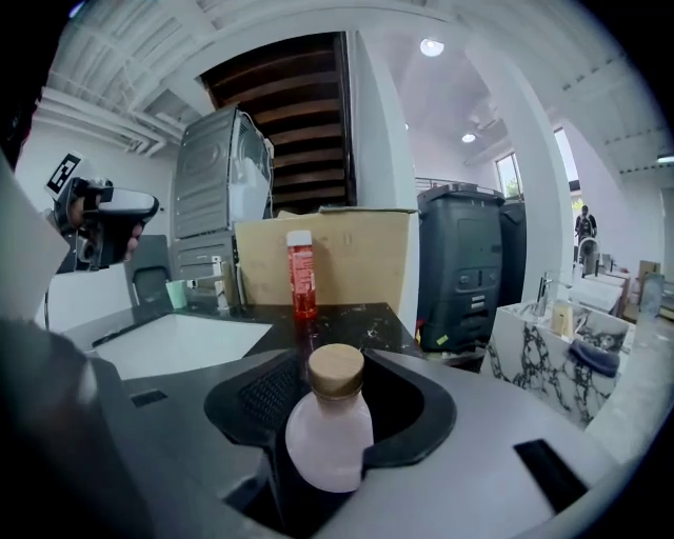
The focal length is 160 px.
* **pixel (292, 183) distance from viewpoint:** 192.0 cm
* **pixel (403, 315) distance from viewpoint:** 65.2 cm
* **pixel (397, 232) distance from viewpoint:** 39.0 cm
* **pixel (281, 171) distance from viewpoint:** 181.0 cm
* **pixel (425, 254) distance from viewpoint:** 79.7 cm
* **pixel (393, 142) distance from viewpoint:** 56.6 cm
